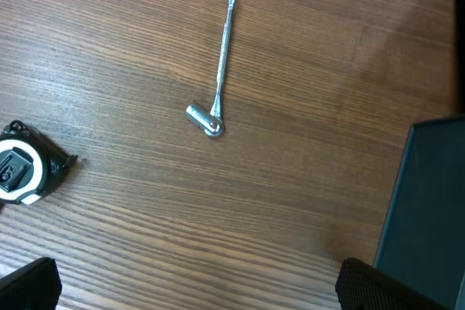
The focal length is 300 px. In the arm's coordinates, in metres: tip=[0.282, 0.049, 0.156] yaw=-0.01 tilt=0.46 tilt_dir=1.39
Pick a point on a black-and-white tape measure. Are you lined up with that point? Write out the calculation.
Black-and-white tape measure: pixel (17, 170)
Where the gripper would land: (183, 203)
Offset right in the picture ≈ -0.124 m
Offset up in the picture ≈ 0.029 m
Picture right, in the arm's axes = (cos(yaw), sin(yaw)) = (cos(-0.01), sin(-0.01)) = (1.000, -0.010)
Picture up, in the arm's axes = (-sin(yaw), cos(yaw)) = (0.010, 1.000)
Move = offset right * picture right + offset up * picture up = -0.124 * (1.000, -0.010) + 0.029 * (0.010, 1.000) = (-0.124, 0.030) m
Goal = tip + move = (0.282, 0.049) + (-0.124, 0.030) = (0.158, 0.079) m
Length of the move = sqrt((-0.124)^2 + 0.030^2) = 0.128 m
Lined up (within 0.02 m)? 0.128 >= 0.02, so no
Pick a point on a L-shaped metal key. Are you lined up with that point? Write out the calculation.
L-shaped metal key: pixel (221, 63)
Where the gripper would land: (183, 203)
Offset right in the picture ≈ 0.033 m
Offset up in the picture ≈ 0.123 m
Picture right, in the arm's axes = (cos(yaw), sin(yaw)) = (cos(-0.01), sin(-0.01)) = (1.000, -0.010)
Picture up, in the arm's axes = (-sin(yaw), cos(yaw)) = (0.010, 1.000)
Move = offset right * picture right + offset up * picture up = 0.033 * (1.000, -0.010) + 0.123 * (0.010, 1.000) = (0.034, 0.123) m
Goal = tip + move = (0.282, 0.049) + (0.034, 0.123) = (0.316, 0.172) m
Length of the move = sqrt(0.034^2 + 0.123^2) = 0.128 m
Lined up (within 0.02 m)? 0.128 >= 0.02, so no
